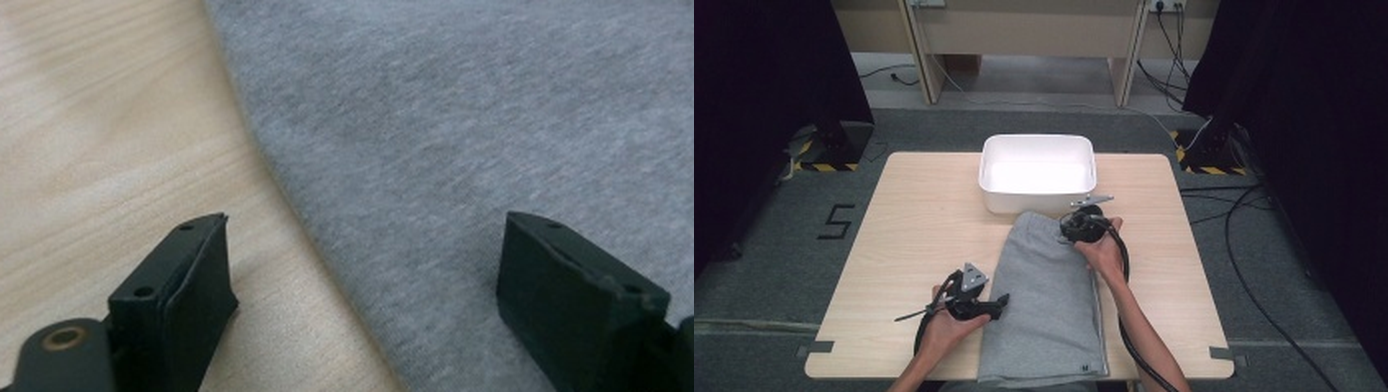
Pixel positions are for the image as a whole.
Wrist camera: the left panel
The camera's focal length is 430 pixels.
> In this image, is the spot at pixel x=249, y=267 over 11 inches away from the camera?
No.
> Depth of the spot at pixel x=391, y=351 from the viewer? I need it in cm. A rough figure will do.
9 centimeters.
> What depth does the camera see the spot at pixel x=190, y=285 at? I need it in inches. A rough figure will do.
3 inches.
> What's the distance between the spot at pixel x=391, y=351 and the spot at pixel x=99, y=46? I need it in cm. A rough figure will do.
14 centimeters.
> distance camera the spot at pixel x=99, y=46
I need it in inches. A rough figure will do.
6 inches.
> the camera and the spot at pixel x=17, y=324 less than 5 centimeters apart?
No.
